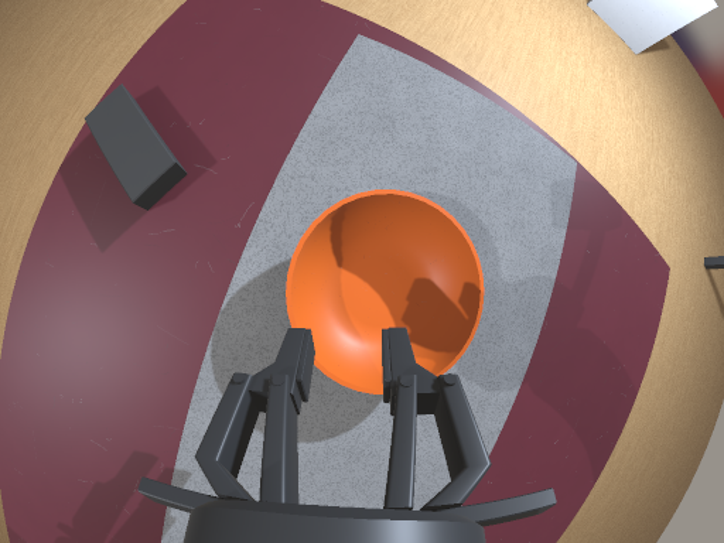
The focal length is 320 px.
Question: So how far is the block at (133, 149) from the surface at (371, 106) (millimeters)? Answer in JSON.
Answer: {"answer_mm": 183}

Question: distance camera the block at (133, 149)
Answer in millimeters. Answer in JSON.
Answer: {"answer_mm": 173}

Question: The surface at (620, 212): how much farther than the bowl at (385, 284) (millimeters)? Answer in JSON.
Answer: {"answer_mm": 63}

